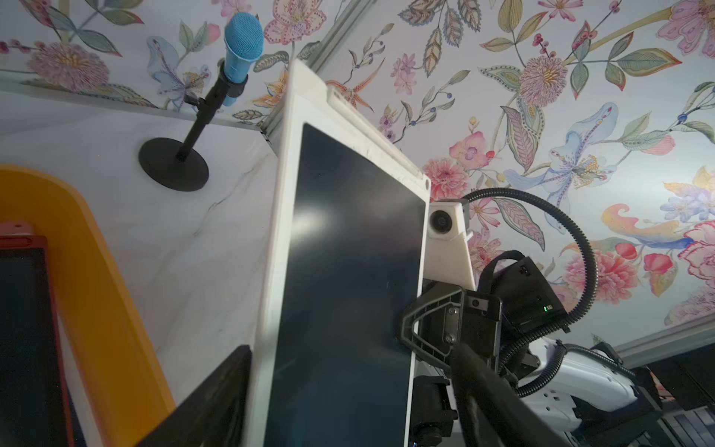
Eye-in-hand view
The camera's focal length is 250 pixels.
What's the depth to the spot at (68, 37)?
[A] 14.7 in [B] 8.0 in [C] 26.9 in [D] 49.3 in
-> [A]
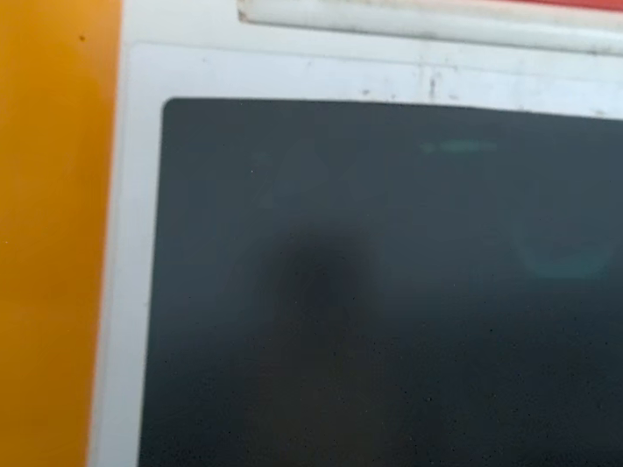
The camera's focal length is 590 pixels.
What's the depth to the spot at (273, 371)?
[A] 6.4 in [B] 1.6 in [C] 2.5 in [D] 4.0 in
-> [D]
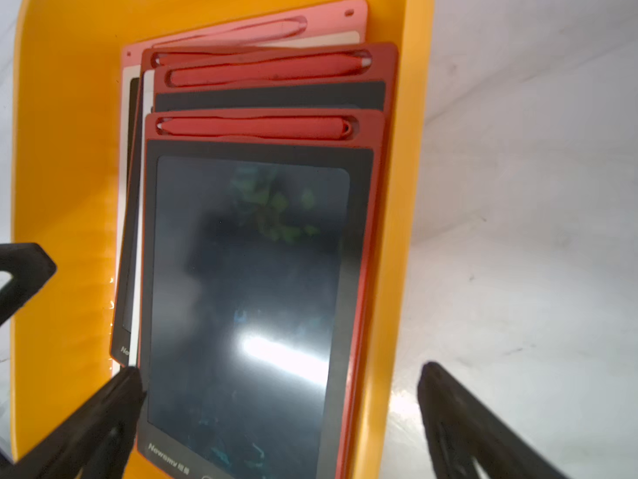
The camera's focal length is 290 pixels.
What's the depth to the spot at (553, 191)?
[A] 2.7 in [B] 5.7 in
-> [B]
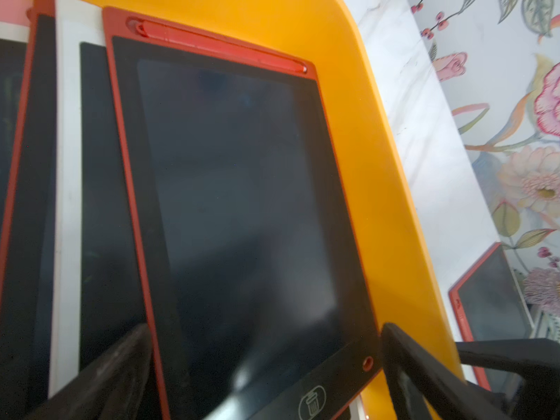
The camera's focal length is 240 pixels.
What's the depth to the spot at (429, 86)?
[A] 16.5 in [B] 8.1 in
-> [A]
